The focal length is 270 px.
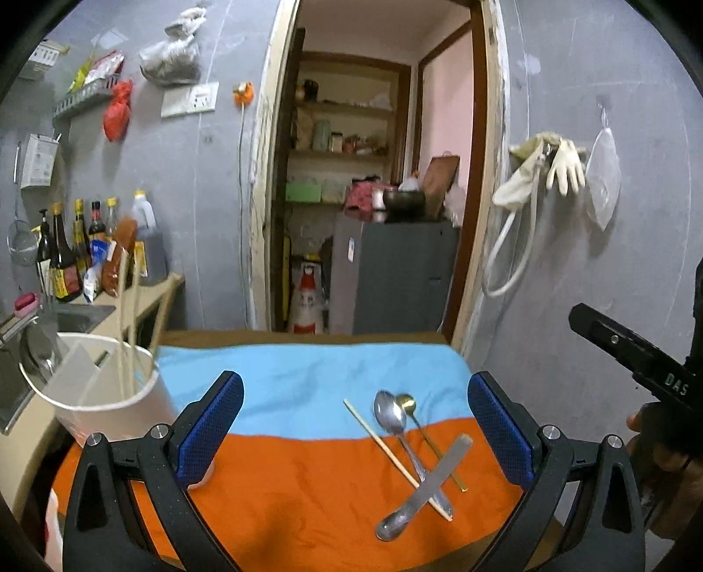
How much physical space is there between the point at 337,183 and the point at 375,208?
0.608 meters

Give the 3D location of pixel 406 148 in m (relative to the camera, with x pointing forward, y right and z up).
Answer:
(1.752, 0.392, 1.096)

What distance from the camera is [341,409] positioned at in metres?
0.300

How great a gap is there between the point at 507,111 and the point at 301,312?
5.254ft

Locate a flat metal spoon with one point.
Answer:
(422, 488)

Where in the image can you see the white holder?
[94, 396]

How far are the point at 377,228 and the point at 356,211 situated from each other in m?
0.471

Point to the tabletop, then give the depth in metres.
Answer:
[307,475], 0.214 metres

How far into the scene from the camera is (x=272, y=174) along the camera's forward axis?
26.61 inches

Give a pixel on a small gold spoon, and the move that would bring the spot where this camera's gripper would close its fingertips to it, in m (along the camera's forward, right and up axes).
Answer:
(406,402), offset (0.180, 0.066, -0.095)

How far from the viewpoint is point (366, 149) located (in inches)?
71.71

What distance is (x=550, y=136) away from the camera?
0.510 metres

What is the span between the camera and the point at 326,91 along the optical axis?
1.620m

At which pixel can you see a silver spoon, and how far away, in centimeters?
(391, 418), 28.5 centimeters

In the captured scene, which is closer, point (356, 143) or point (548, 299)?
point (548, 299)

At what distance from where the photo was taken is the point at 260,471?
0.208m

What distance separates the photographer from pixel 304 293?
1.727 metres

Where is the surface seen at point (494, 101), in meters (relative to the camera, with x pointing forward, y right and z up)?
(0.641, 0.479, 0.661)

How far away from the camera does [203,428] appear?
0.071 m

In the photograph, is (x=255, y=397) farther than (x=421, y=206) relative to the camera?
No

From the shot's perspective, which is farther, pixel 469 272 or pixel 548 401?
pixel 469 272

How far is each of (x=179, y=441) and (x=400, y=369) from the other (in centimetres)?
33.3
